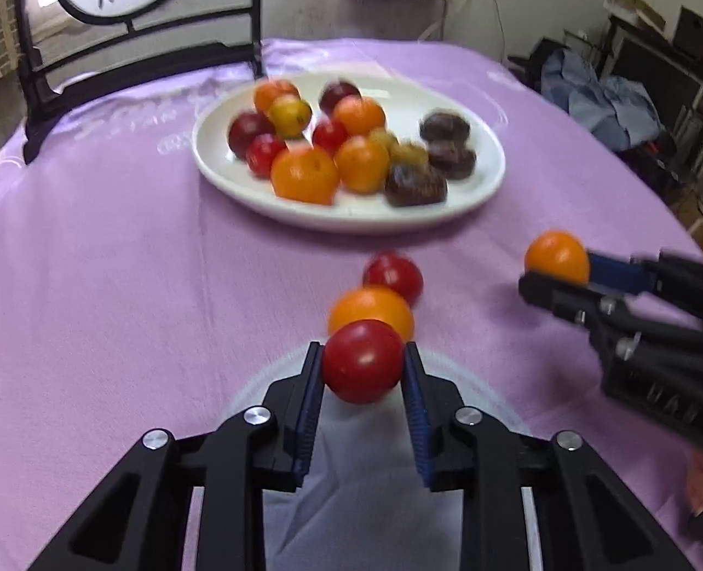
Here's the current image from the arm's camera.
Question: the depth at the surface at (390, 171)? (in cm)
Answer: 21.7

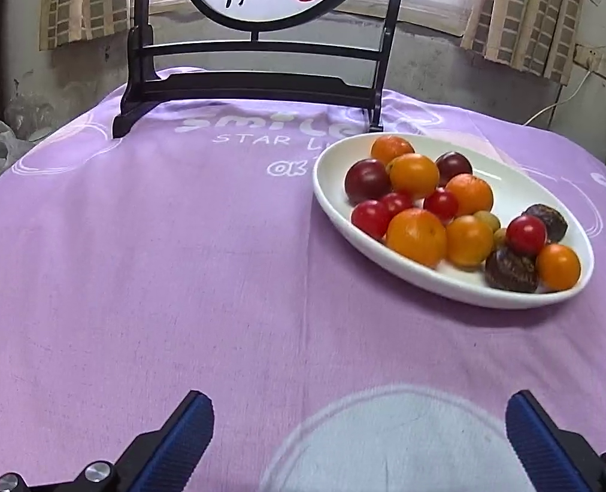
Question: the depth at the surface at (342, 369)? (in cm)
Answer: 19.0

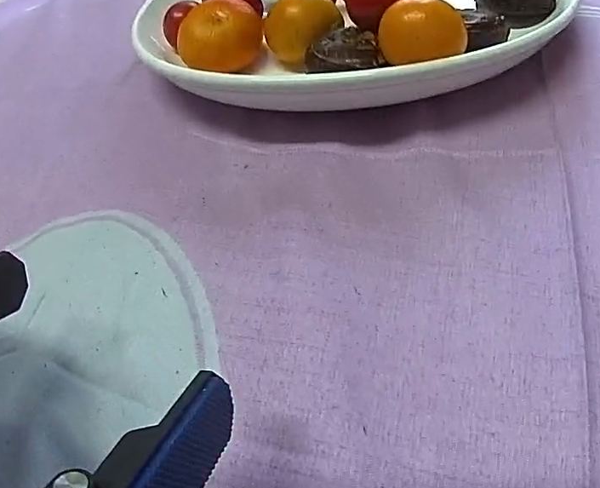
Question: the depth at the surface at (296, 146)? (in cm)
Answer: 22.0

